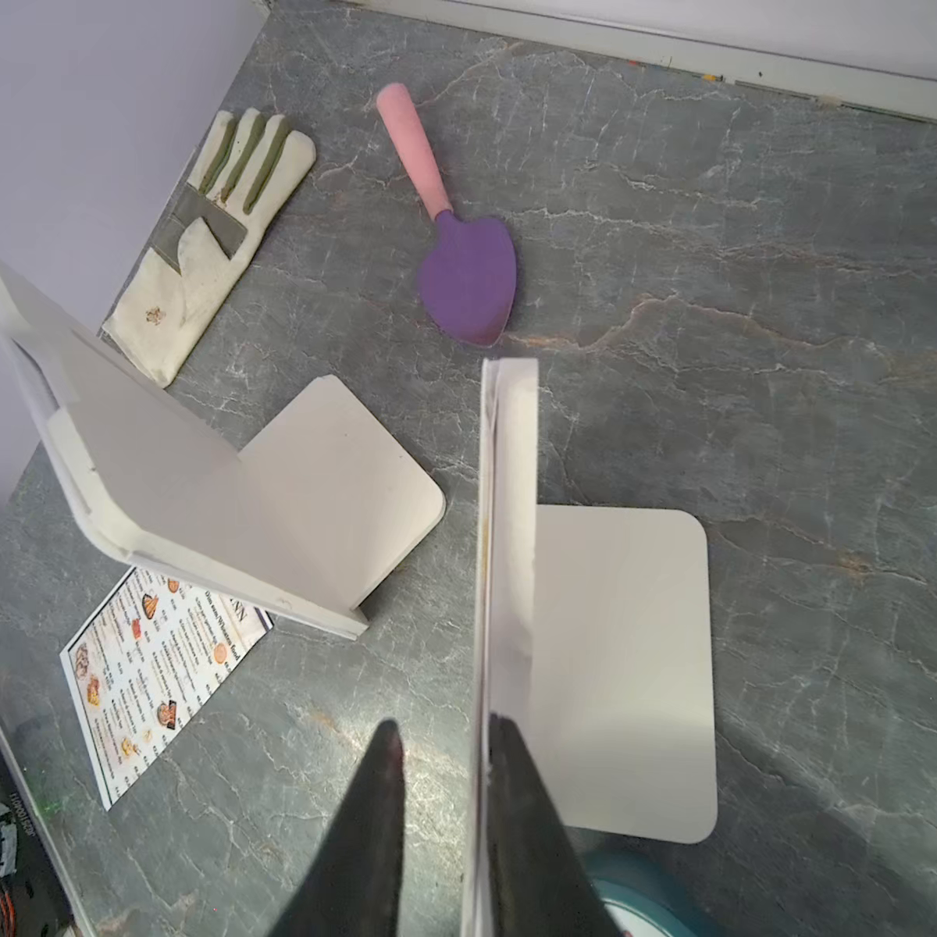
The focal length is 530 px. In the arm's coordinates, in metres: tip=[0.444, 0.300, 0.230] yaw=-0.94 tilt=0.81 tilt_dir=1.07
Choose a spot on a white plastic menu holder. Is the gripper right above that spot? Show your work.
White plastic menu holder: at (594, 610)
Where the gripper would land: (603, 656)
Offset right in the picture ≈ -0.003 m
Offset up in the picture ≈ 0.022 m
Picture right, in the arm's axes = (cos(yaw), sin(yaw)) = (cos(-0.94), sin(-0.94)) = (0.590, -0.808)
Picture up, in the arm's axes = (-sin(yaw), cos(yaw)) = (0.808, 0.590)
Move = offset right × picture right + offset up × picture up = -0.003 × (0.590, -0.808) + 0.022 × (0.808, 0.590) = (0.016, 0.015) m
New position = tip + move = (0.444, 0.300) + (0.016, 0.015) = (0.460, 0.315) m
Length of the move = √(0.016² + 0.015²) = 0.022 m
Lined up (within 0.02 m)? 0.022 ≥ 0.02, so no
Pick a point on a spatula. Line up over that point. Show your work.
Spatula: at (469, 268)
Where the gripper would land: (603, 656)
Offset right in the picture ≈ -0.073 m
Offset up in the picture ≈ 0.234 m
Picture right, in the arm's axes = (cos(yaw), sin(yaw)) = (cos(-0.94), sin(-0.94)) = (0.590, -0.808)
Picture up, in the arm's axes = (-sin(yaw), cos(yaw)) = (0.808, 0.590)
Move = offset right × picture right + offset up × picture up = -0.073 × (0.590, -0.808) + 0.234 × (0.808, 0.590) = (0.146, 0.197) m
New position = tip + move = (0.444, 0.300) + (0.146, 0.197) = (0.590, 0.497) m
Length of the move = √(0.146² + 0.197²) = 0.245 m
Lined up already (within 0.02 m)? 0.245 ≥ 0.02, so no
